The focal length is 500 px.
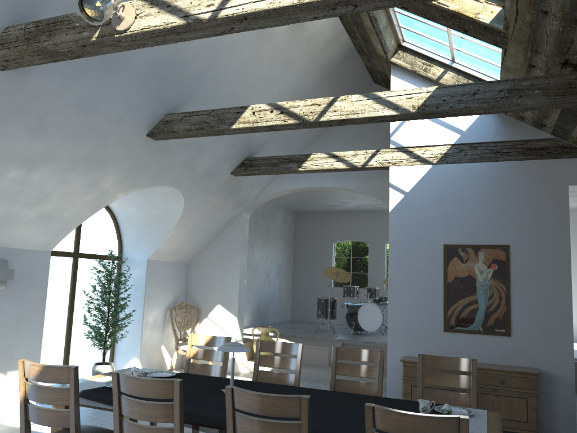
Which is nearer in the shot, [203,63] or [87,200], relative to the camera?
[203,63]

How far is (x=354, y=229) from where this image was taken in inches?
518

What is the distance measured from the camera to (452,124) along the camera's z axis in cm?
627

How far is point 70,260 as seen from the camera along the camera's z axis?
7024mm

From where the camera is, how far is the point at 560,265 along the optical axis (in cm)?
562

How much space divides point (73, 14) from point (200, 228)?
16.3ft

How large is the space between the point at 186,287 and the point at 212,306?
24.4 inches

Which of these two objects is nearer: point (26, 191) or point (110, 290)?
point (26, 191)

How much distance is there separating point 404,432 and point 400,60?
5295 mm

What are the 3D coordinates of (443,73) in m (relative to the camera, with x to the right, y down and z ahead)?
(1.95, -1.80, 6.29)

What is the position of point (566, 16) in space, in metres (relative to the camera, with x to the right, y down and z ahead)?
(1.95, -1.40, 3.51)

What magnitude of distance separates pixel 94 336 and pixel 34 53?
4366mm

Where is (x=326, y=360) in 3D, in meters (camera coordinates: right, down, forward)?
(0.64, 2.44, 8.47)

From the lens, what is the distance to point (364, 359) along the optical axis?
4.36m

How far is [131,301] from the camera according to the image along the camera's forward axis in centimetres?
780

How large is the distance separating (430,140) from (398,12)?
1.60 meters

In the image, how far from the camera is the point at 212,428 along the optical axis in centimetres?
308

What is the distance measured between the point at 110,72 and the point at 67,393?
2857 mm

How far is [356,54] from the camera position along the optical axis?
7.05 m

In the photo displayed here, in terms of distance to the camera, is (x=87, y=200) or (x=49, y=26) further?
(x=87, y=200)

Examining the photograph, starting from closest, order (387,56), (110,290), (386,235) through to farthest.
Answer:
1. (387,56)
2. (110,290)
3. (386,235)

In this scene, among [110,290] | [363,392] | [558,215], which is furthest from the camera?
[110,290]

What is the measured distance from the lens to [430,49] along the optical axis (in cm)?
628
